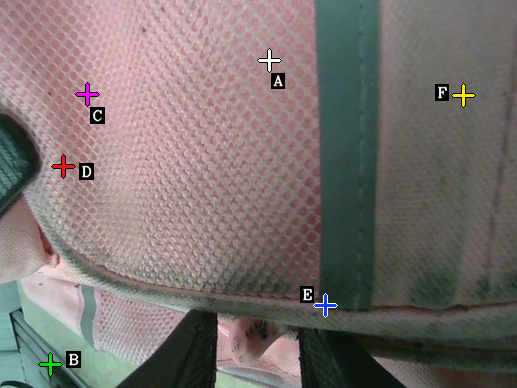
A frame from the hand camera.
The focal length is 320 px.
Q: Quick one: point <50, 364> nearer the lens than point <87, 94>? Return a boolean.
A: false
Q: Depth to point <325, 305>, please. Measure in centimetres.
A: 7.4
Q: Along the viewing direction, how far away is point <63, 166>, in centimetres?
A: 8.5
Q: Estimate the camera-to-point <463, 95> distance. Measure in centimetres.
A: 6.2
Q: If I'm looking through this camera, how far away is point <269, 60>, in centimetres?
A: 6.6
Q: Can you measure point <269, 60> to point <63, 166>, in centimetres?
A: 6.2
